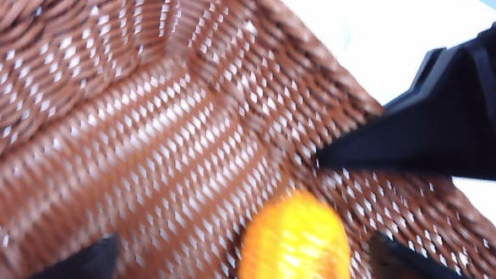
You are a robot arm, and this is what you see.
You're trying to reach the corn near <293, 270>. Move left or right?
=> Right.
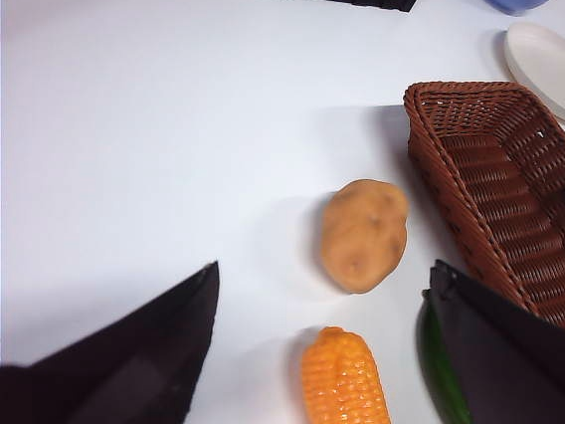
You're trying to reach the potato near <363, 240>. Move left or right?
=> Right.
